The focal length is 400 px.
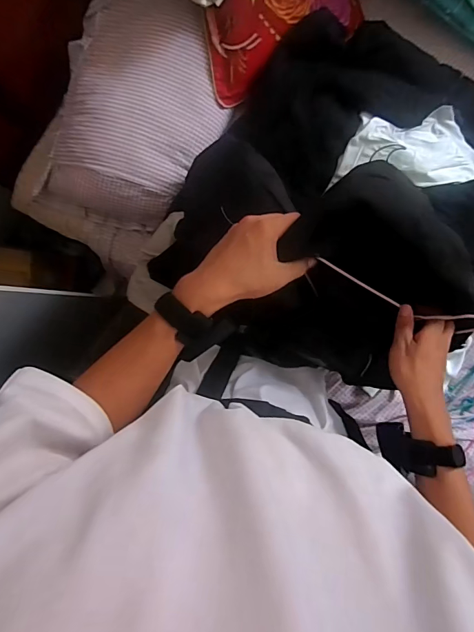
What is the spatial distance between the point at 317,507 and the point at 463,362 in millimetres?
898

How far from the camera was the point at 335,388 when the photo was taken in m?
1.078

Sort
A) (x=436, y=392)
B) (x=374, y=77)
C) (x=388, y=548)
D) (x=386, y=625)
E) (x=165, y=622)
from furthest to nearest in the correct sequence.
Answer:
(x=374, y=77) > (x=436, y=392) > (x=388, y=548) > (x=386, y=625) > (x=165, y=622)

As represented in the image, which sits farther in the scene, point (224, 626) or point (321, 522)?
point (321, 522)

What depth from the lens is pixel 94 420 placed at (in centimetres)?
36.5

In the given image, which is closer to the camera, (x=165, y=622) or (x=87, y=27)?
(x=165, y=622)

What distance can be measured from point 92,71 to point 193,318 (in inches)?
33.08

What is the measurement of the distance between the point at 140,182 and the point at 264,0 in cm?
51.3

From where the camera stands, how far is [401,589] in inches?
10.69

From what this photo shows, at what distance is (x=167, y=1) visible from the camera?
3.054ft

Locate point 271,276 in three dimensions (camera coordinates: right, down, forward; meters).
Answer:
(0.036, -0.043, 0.420)

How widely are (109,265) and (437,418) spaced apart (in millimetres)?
924

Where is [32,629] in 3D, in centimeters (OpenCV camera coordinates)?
(-8.5, 12.9, 17.3)

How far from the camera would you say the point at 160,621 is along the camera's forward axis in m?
0.186

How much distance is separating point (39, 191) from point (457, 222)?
3.408ft

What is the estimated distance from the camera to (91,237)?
108.4 cm

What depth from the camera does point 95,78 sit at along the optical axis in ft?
3.005

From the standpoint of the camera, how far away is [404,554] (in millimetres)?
300

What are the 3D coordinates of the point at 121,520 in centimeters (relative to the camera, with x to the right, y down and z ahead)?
(-6.5, 11.5, 23.2)

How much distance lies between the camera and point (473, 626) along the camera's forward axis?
0.812ft

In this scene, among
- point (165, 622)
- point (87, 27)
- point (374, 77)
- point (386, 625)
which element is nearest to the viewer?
point (165, 622)

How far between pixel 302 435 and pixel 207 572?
0.211 metres

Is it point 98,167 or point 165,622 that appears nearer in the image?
point 165,622
